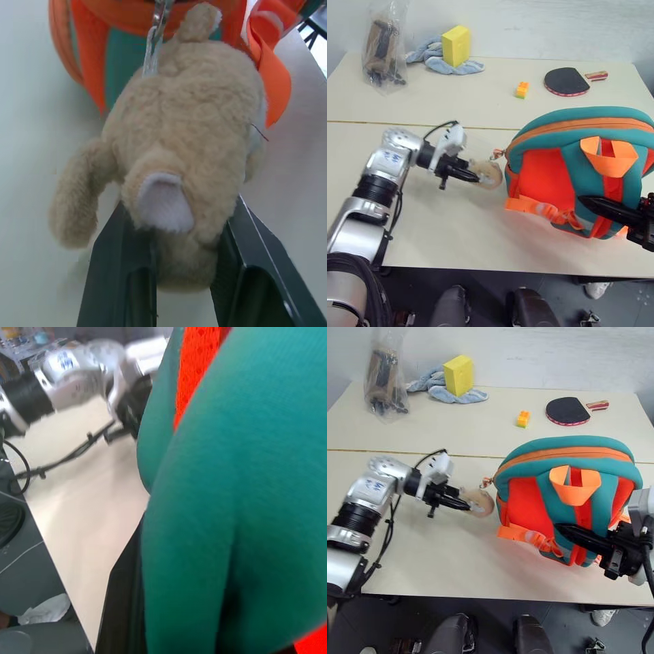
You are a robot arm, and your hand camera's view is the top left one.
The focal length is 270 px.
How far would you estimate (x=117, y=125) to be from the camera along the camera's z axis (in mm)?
86

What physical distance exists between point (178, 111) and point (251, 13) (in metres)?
0.17

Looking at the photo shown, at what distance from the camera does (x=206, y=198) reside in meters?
0.07

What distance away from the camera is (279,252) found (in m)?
0.06

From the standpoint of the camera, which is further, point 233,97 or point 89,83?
point 89,83

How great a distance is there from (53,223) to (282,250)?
0.204 ft

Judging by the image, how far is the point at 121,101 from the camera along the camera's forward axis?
0.09 m

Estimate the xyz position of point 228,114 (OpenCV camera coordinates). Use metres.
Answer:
(0.018, -0.014, 0.077)

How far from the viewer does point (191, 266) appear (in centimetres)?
6.7

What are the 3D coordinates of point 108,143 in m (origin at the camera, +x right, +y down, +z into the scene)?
(-0.018, -0.007, 0.088)

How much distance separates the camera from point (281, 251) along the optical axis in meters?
0.06

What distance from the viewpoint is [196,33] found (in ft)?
0.28

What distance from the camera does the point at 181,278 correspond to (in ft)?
0.22

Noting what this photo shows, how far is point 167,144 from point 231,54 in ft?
0.13

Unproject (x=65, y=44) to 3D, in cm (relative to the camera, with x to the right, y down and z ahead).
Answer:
(-5.3, -6.4, 14.1)

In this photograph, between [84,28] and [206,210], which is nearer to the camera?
[206,210]

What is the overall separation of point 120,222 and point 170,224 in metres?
0.01

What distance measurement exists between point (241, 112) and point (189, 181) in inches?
1.08

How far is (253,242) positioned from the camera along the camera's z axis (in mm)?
64
